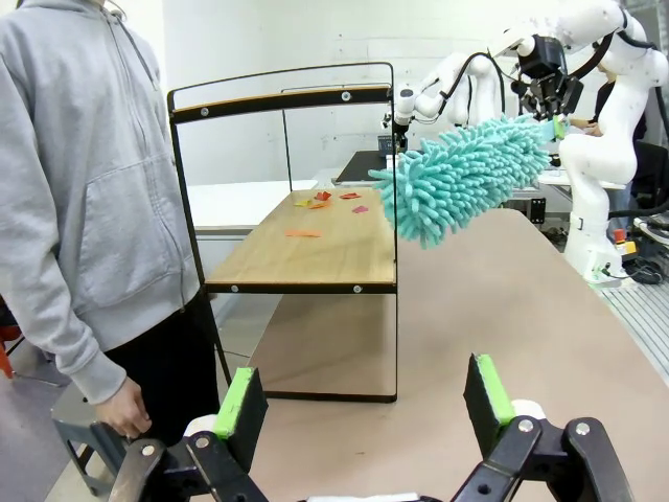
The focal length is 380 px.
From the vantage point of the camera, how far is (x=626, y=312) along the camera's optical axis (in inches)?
29.42

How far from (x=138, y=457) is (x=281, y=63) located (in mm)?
3669

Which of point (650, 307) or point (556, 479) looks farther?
point (650, 307)

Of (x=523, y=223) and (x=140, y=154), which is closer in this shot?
(x=140, y=154)

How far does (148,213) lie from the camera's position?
0.561 meters

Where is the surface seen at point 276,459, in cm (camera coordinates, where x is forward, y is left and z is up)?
(35.6, 6.8, -19.6)

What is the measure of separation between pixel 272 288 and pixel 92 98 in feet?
1.283

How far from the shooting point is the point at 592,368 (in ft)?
1.392

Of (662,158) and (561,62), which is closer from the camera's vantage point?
(561,62)

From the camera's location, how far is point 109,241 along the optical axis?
491 millimetres

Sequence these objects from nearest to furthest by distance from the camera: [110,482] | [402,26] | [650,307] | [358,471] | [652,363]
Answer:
[358,471] → [652,363] → [650,307] → [110,482] → [402,26]

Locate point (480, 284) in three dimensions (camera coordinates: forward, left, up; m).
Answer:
(0.662, -0.253, -0.026)

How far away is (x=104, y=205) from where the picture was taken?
47.5cm

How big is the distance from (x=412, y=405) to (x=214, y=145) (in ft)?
7.462

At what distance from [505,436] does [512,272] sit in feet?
2.211

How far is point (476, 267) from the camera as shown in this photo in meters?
0.732

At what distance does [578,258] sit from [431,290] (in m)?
0.540

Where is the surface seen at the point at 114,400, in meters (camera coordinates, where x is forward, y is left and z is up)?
(0.476, 0.343, -0.195)

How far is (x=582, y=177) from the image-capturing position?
0.835m

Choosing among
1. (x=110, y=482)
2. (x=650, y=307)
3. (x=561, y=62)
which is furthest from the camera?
(x=110, y=482)

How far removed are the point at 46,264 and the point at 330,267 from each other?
0.372 m

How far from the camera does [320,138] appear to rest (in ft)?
11.269

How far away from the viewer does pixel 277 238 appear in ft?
1.585
